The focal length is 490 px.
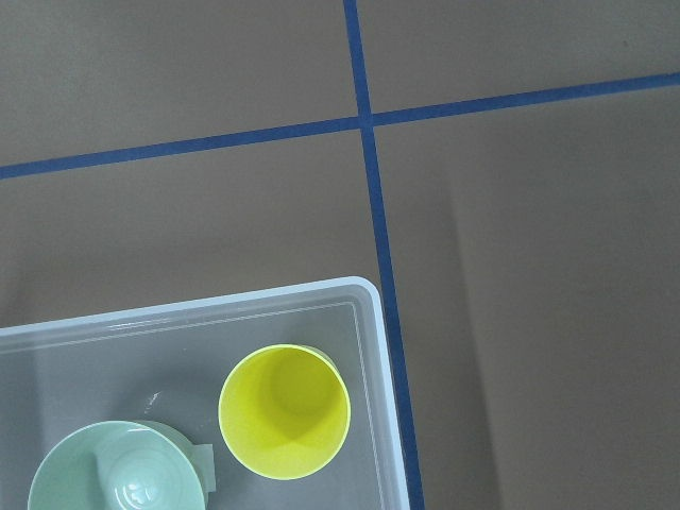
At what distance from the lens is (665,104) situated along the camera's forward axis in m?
0.371

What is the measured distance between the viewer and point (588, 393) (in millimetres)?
361

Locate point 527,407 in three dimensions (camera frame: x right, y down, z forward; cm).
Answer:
(13.7, 11.0, 36.2)

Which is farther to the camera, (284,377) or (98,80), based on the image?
(98,80)

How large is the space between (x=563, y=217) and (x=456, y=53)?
149 millimetres

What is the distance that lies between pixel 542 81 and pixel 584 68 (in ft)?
0.111

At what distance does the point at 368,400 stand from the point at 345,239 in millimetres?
120

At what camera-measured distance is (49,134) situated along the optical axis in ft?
1.265

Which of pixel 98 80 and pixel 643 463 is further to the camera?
pixel 98 80

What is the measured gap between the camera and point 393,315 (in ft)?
1.209

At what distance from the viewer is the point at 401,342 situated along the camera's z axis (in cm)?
36.7

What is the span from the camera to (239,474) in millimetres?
365

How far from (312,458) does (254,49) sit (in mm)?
301

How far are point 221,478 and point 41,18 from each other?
385 mm

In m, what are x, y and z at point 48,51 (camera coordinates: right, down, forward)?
(-0.231, -0.164, 0.389)

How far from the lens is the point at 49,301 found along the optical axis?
37.8 centimetres

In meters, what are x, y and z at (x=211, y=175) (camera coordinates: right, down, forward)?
(-0.099, -0.063, 0.380)

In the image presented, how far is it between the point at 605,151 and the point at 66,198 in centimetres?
41.3

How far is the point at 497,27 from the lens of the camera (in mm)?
379

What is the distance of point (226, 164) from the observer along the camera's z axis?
380 millimetres
